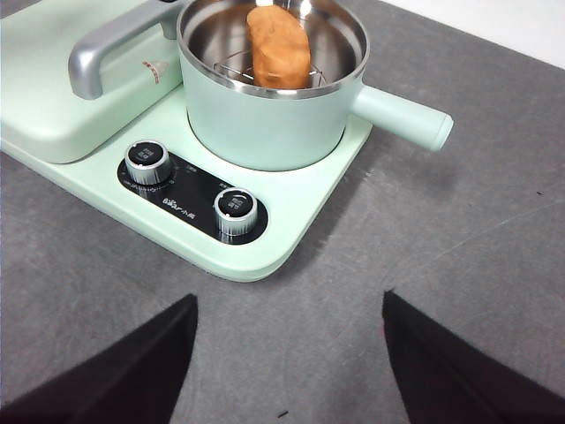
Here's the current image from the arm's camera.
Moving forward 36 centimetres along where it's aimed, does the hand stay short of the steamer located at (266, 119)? no
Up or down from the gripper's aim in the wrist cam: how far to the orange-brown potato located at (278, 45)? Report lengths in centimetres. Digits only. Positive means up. 8.0
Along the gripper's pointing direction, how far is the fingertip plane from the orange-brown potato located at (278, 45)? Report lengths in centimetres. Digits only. 24.4
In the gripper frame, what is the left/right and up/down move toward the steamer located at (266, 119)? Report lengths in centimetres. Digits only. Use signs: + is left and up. 1.8, 2.8
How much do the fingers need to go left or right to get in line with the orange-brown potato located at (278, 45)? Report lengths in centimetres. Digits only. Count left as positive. 0.9
